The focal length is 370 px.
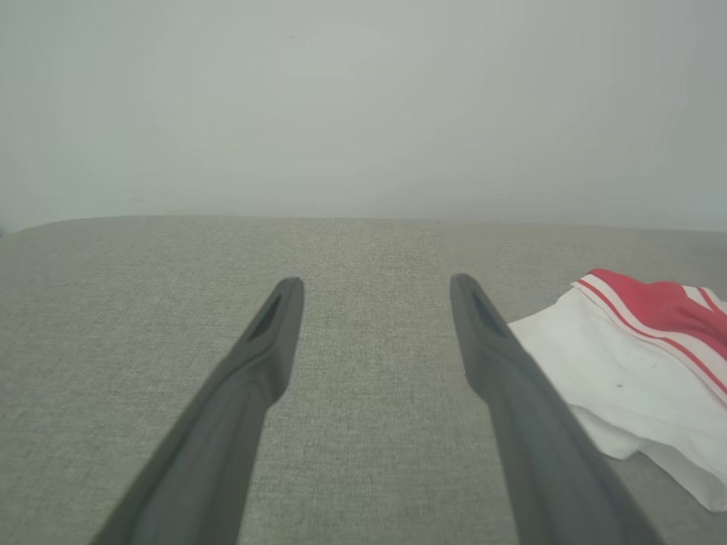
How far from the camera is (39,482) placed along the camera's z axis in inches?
6.66

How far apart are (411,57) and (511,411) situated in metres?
0.495

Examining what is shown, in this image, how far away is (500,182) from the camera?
21.38 inches

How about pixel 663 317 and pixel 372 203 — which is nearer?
pixel 663 317

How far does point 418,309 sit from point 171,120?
467 millimetres

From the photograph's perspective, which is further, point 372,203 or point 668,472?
point 372,203

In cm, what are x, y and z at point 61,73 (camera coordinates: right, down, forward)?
(-40.0, -26.4, 49.3)

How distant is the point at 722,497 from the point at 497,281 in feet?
0.572

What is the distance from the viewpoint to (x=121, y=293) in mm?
281

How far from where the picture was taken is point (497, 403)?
7.3cm

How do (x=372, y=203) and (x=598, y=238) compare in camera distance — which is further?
(x=372, y=203)

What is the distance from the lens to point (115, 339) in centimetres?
24.1

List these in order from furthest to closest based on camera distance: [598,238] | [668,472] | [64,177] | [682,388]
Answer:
[64,177], [598,238], [682,388], [668,472]

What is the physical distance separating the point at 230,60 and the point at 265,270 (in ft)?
1.094

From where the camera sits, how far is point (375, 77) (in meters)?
0.475

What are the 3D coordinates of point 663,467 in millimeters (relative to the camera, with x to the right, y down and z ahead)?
(142, 93, 162)

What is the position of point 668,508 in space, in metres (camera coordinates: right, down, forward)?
(0.133, 0.104, 0.149)

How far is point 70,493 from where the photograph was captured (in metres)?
0.165

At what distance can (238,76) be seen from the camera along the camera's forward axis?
1.592ft

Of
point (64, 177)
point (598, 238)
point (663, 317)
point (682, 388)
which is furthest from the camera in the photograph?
point (64, 177)

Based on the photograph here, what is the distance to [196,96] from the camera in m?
0.502

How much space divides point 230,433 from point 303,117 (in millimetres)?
508

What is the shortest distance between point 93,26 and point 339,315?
20.08 inches
